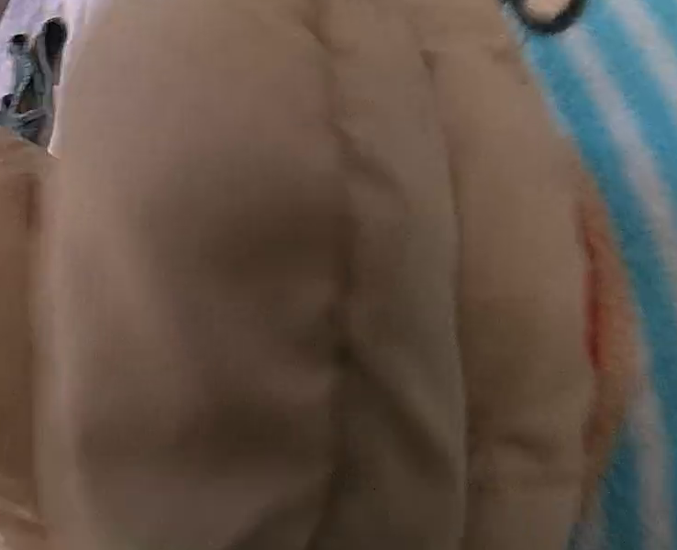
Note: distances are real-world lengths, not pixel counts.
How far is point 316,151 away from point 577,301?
0.043 metres

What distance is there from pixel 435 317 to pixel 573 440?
2.9 centimetres

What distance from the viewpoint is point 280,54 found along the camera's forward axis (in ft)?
0.230

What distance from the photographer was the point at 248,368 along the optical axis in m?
0.063

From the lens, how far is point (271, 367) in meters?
0.064

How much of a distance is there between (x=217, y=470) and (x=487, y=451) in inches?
1.47

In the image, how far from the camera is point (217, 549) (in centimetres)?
5.8

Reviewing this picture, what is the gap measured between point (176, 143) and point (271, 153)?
1.2 cm

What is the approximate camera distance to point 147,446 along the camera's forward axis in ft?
0.207

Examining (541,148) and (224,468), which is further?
(541,148)

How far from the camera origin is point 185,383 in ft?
0.207

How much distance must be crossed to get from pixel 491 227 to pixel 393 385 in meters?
0.030

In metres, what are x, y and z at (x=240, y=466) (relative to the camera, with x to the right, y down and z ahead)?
(-0.011, 0.022, 0.062)

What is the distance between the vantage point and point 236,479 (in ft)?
0.200

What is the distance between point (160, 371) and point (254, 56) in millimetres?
42

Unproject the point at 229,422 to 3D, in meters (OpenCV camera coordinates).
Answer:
(-0.012, 0.017, 0.063)

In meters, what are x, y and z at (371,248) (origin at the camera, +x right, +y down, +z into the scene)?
(0.004, -0.003, 0.068)

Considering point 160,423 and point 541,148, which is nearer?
point 160,423

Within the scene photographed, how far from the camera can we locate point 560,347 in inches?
3.02

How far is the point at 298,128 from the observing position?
0.224 ft
